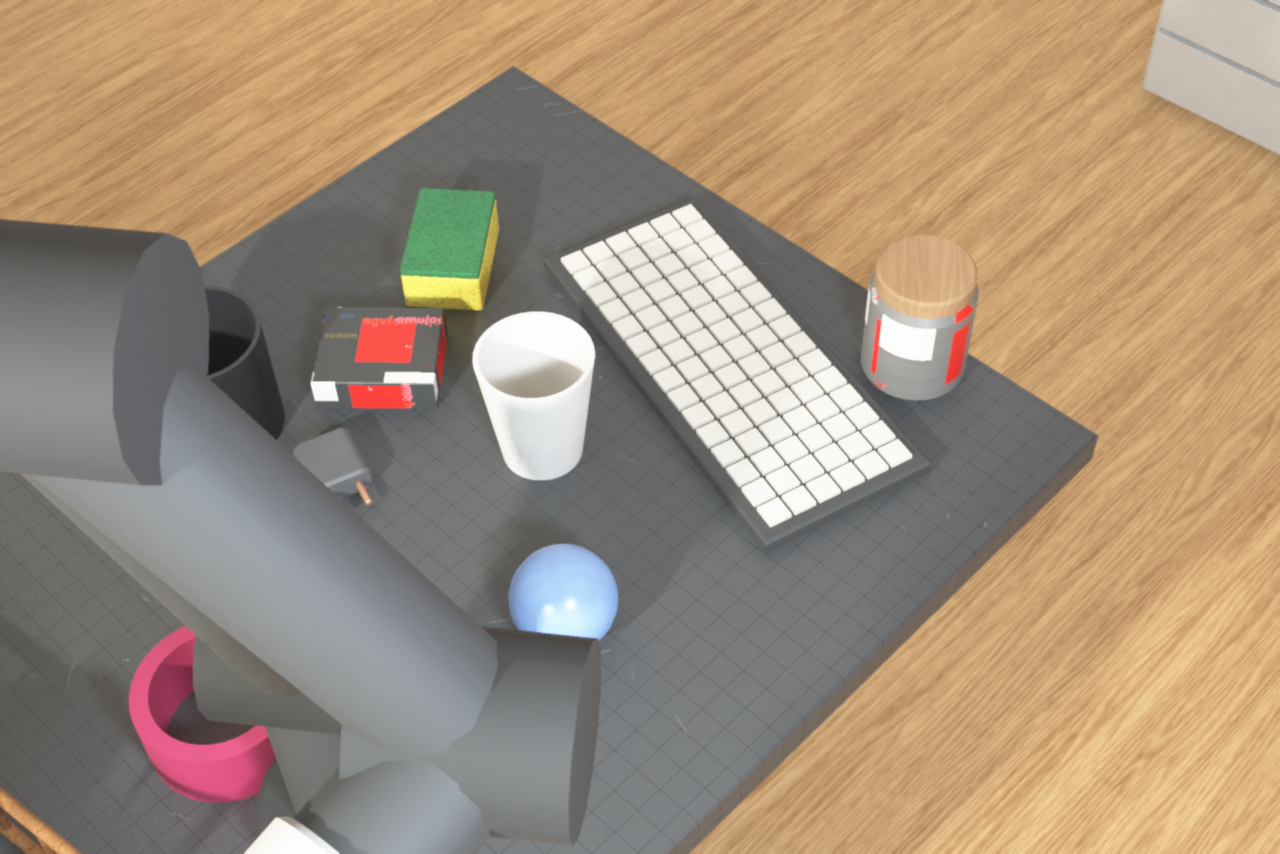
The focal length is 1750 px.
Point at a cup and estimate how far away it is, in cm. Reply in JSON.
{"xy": [536, 371], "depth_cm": 116.9}
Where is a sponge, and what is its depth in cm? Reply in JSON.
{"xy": [450, 249], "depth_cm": 125.6}
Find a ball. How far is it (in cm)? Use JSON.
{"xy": [564, 593], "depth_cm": 103.3}
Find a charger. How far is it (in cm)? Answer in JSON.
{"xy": [337, 463], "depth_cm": 115.3}
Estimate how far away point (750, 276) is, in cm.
126.3
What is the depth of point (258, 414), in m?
1.160
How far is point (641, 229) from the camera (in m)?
1.296
